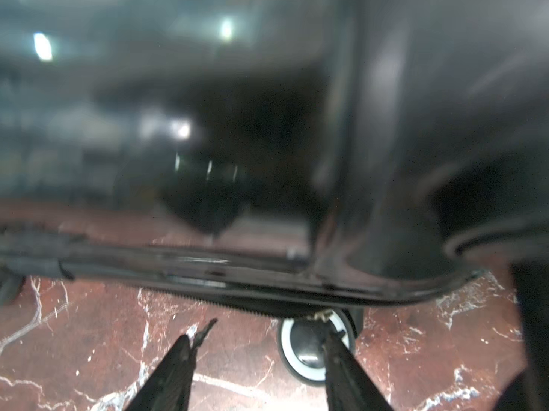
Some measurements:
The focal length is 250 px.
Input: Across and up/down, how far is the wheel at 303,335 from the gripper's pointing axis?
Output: 40 mm right; 104 mm down
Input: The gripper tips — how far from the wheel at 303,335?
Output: approximately 140 mm
